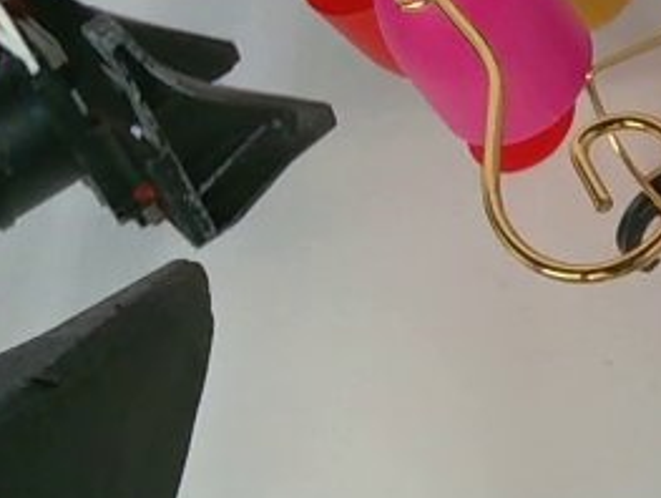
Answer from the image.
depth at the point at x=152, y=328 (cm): 12.9
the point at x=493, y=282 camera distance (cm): 56.1
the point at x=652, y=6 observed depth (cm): 56.6
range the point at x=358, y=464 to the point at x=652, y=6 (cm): 32.1
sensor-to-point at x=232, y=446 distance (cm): 63.4
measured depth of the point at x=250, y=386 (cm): 64.6
